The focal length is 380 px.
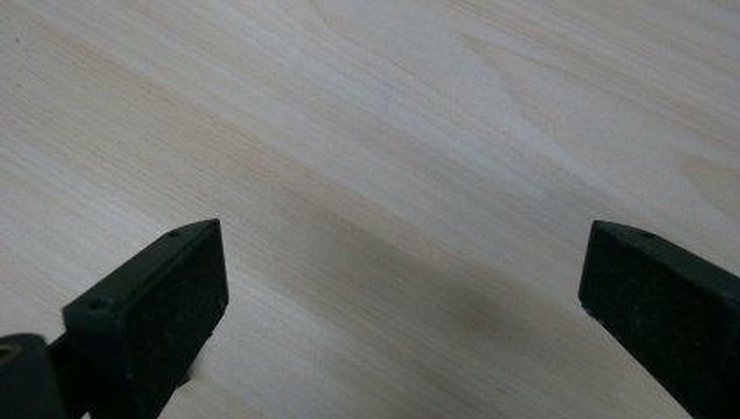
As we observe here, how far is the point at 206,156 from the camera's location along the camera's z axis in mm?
139

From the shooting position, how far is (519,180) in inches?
5.17

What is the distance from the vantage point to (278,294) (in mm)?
132

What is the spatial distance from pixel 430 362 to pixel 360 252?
0.143 feet

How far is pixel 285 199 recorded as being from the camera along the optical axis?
0.444 feet

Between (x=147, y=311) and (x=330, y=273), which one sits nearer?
(x=147, y=311)

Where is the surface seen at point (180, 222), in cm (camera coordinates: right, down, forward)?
(-6.8, 0.4, 13.6)

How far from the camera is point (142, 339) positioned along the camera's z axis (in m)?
0.06

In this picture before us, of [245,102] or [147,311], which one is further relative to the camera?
[245,102]

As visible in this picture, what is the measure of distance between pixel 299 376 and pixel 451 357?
0.05m

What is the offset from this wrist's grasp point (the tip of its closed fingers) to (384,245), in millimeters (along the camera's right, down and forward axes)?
(-3, 4, 19)

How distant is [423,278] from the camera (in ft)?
0.42

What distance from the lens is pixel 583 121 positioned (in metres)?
0.13

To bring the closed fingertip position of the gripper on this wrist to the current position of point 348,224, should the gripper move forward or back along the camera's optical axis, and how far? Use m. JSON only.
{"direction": "forward", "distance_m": 0.021}

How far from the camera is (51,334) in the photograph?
0.442 ft

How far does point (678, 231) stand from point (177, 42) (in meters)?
0.19

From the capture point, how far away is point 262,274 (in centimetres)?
13.3

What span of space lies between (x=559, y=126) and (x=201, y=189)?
0.13 m

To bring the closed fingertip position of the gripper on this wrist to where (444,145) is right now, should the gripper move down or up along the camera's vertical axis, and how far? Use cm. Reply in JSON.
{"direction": "up", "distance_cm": 3.1}

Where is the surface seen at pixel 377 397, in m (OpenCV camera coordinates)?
(0.003, 0.062, 0.126)

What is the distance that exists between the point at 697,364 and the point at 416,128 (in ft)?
0.32

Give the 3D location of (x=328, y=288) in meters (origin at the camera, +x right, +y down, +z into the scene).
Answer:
(-0.014, 0.027, 0.131)

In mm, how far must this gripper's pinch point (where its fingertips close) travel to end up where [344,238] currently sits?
27

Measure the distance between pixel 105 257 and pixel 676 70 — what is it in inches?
8.45

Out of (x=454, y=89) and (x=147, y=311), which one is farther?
(x=454, y=89)
